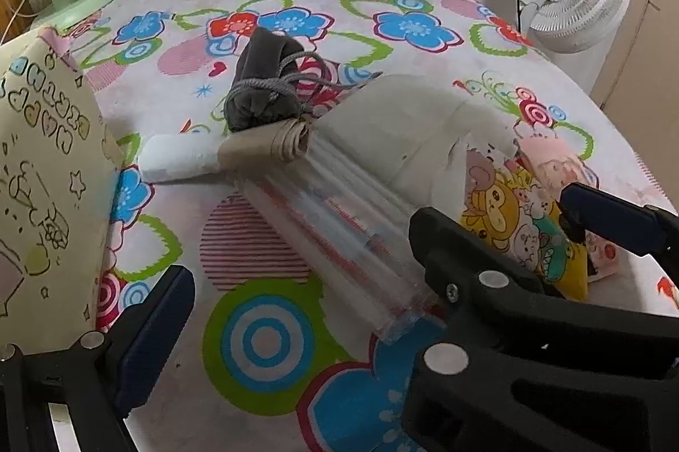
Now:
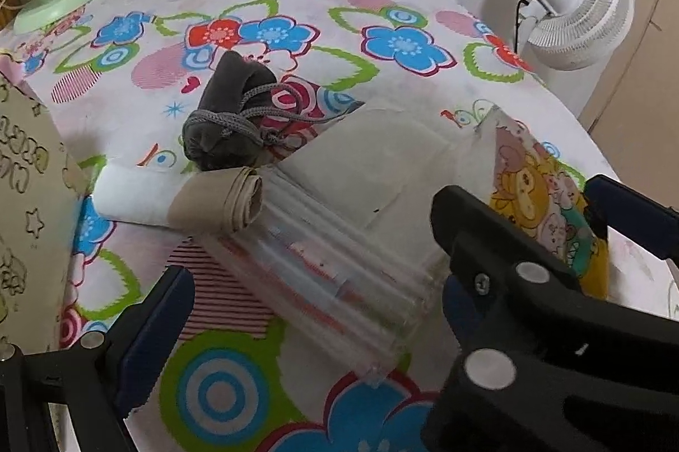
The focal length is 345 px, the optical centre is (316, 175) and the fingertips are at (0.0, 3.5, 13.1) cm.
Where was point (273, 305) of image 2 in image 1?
[308, 259]
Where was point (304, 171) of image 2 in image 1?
[334, 130]
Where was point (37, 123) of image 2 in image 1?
[79, 94]
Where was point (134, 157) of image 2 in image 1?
[170, 130]
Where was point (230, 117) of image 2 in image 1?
[274, 81]
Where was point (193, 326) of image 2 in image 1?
[236, 276]
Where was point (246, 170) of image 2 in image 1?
[293, 119]
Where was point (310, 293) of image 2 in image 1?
[343, 245]
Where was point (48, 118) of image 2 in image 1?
[89, 91]
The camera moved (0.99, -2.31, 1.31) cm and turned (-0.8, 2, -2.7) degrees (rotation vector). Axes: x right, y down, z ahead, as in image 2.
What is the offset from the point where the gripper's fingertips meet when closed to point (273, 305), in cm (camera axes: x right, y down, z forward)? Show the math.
Match in image 1: (308, 259)
Lens distortion: too large to triangulate
Estimated depth ≈ 12.9 cm
Right of the camera ≈ -1.7 cm
Down from the camera ≈ 5.1 cm
From the fingertips = (right, down, depth) − fingertips = (-1.7, 5.1, 12.9) − (0.0, 3.5, 13.1) = (-1.7, 1.6, -0.2) cm
Is that point where the fingertips would close? maybe
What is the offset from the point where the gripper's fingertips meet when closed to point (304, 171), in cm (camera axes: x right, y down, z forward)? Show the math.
Match in image 1: (334, 130)
Lens distortion: small
Without the rotation = (334, 130) rotated by (0.8, -2, 2.7) degrees = (324, 126)
Parallax in y = 126 − 171 = -45 px
Pixels from centre = 126 − 175 = -49 px
Depth = (focal length × move down − pixels from centre × move ahead) / parallax = (345 × (-2.31) − (-49) × 1.31) / (-45) = (-796.95 − (-64.19)) / (-45) = -732.76 / (-45) = 16.3 cm
Right of the camera = (x − centre x) × depth / focal length = (304 − 316) × 16.3 / 345 = -0.6 cm
Down from the camera = (y − centre y) × depth / focal length = (171 − 175) × 16.3 / 345 = -0.2 cm
From the fingertips = (right, down, depth) − fingertips = (-0.6, -0.2, 16.3) − (0.0, 3.5, 13.1) = (-0.6, -3.7, 3.2) cm
Is that point where the fingertips would close? no
